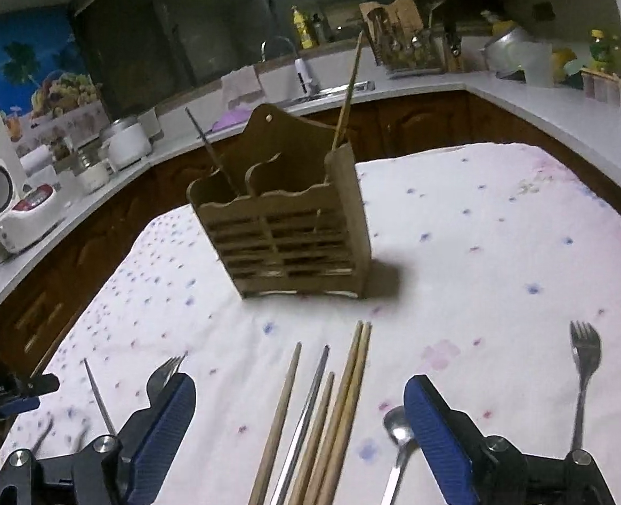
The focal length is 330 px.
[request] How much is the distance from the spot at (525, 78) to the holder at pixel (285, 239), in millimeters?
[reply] 1194
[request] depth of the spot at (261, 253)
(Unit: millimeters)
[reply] 313
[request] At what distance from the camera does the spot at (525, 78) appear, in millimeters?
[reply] 886
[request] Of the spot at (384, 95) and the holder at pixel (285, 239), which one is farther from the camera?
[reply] spot at (384, 95)
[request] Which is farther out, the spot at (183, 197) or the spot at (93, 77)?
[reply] spot at (93, 77)
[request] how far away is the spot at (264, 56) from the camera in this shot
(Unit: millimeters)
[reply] 1601
